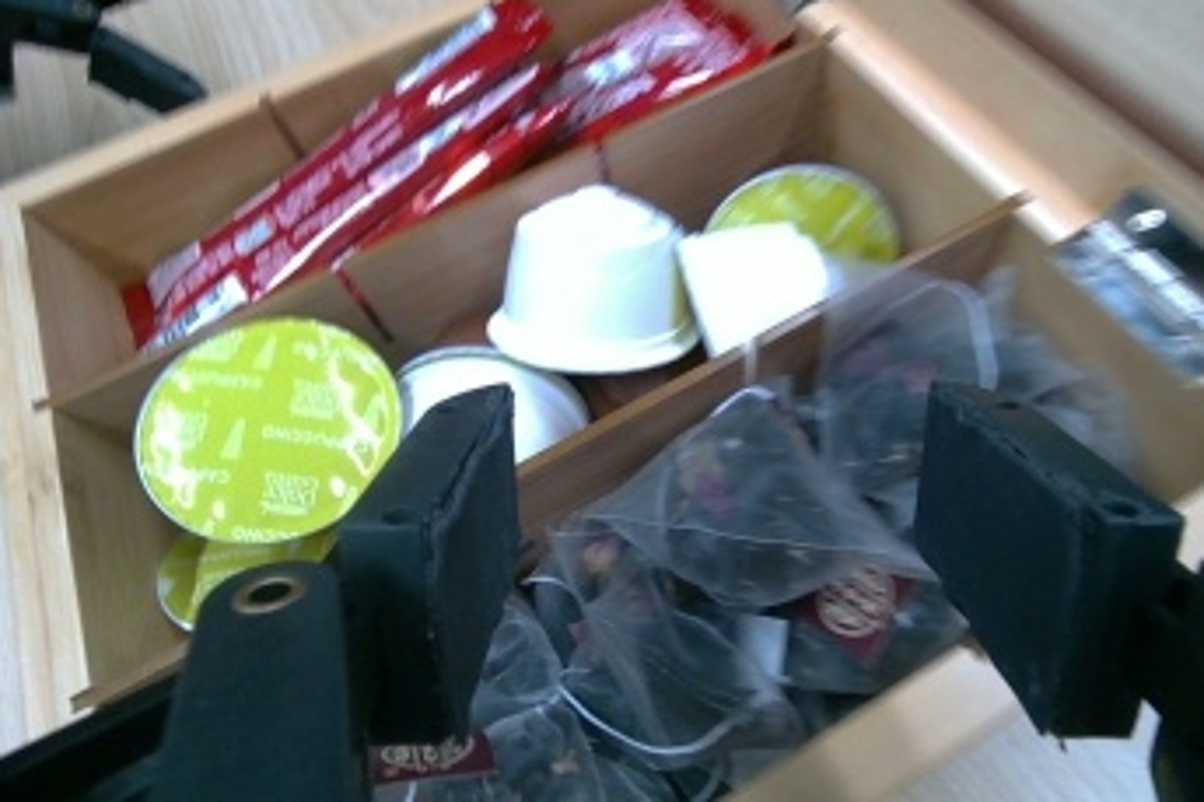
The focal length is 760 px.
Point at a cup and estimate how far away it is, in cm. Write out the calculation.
Position in the image: (596, 309)
Edge pixels: (593, 187), (593, 372)
Span in the image = 372 - 187 = 185 px
Physical span ≈ 4.4 cm
Depth = focal length × physical span / span in the image = 760 × 4.4 / 185 = 18.1 cm
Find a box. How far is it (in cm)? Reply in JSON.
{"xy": [908, 96], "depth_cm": 18.5}
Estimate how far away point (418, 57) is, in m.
0.219
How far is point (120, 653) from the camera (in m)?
0.145
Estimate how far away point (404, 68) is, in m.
0.219
